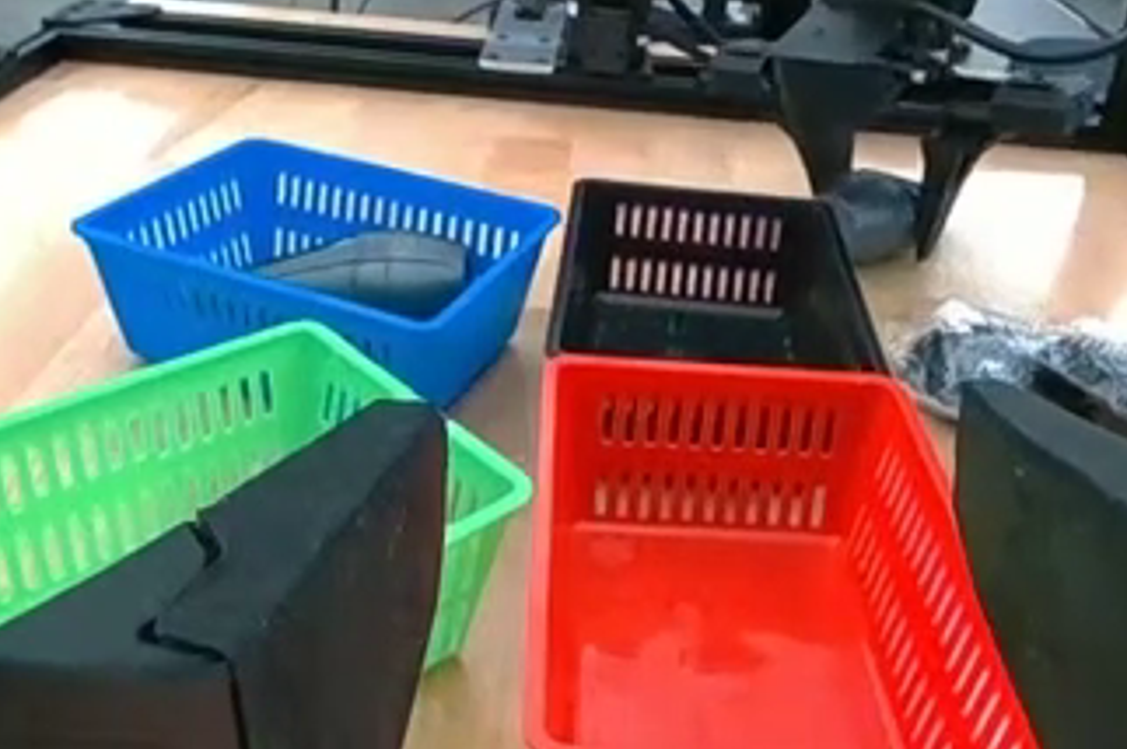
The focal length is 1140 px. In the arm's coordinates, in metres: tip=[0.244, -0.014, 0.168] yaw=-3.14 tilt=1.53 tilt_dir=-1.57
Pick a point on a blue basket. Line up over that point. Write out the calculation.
Blue basket: pixel (274, 197)
Where the gripper would land: below the image
Offset right in the image ≈ -0.142 m
Offset up in the image ≈ 0.374 m
Image right, in the arm's axes = (cos(yaw), sin(yaw)) = (cos(-3.14), sin(-3.14)) = (-1.000, -0.002)
Image up, in the arm's axes = (-sin(yaw), cos(yaw)) = (0.002, -1.000)
Move = offset right × image right + offset up × image up = -0.142 × (-1.000, -0.002) + 0.374 × (0.002, -1.000) = (0.143, -0.374) m
Target = tip + move = (0.244, -0.014) + (0.143, -0.374) = (0.387, -0.388) m
Distance to move = √(0.143² + (-0.374)²) = 0.400 m
Already lined up (within 0.02 m)? 0.400 ≥ 0.02, so no
